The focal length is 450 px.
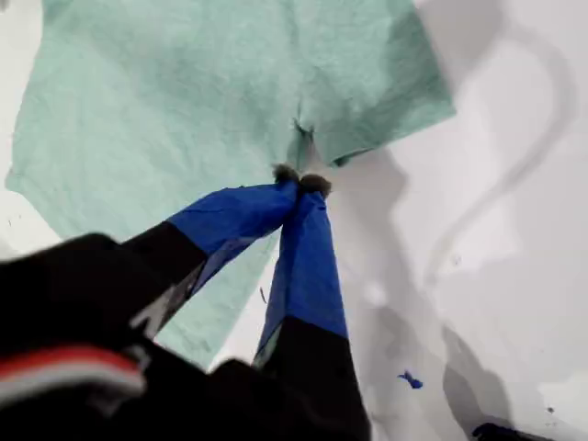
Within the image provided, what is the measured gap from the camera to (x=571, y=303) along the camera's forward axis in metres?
0.23

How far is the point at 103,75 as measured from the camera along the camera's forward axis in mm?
340

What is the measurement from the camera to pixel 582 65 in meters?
0.21

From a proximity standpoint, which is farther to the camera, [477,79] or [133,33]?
[133,33]

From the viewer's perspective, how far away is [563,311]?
23.6 centimetres

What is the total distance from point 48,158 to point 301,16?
26.1 cm

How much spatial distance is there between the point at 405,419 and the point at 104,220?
27.1 cm

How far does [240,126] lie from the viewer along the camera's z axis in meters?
0.29

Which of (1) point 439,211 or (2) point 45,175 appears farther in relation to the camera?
(2) point 45,175

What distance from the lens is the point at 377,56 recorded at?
0.25m

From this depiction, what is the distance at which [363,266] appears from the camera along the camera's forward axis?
0.27m

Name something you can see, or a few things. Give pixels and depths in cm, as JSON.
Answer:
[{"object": "sleeve", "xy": [377, 110], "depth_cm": 25.2}]

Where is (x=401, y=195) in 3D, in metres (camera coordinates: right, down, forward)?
(0.063, -0.015, 0.256)

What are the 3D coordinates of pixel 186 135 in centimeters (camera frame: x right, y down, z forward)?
(-7.2, -5.9, 30.9)

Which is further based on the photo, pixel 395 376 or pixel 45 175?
pixel 45 175

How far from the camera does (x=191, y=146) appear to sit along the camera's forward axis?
12.15 inches

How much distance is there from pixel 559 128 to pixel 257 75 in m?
0.17

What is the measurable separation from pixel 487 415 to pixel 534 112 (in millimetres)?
168
